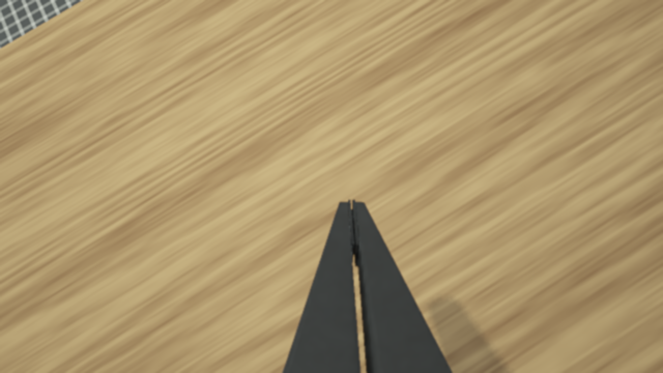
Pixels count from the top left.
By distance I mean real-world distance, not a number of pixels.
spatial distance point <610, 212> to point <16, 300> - 37.7 cm
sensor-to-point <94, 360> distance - 21.8 cm
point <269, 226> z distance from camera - 22.6 cm
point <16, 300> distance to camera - 23.3 cm
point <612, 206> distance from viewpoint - 20.7 cm
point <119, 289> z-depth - 22.7 cm
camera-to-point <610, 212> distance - 20.6 cm
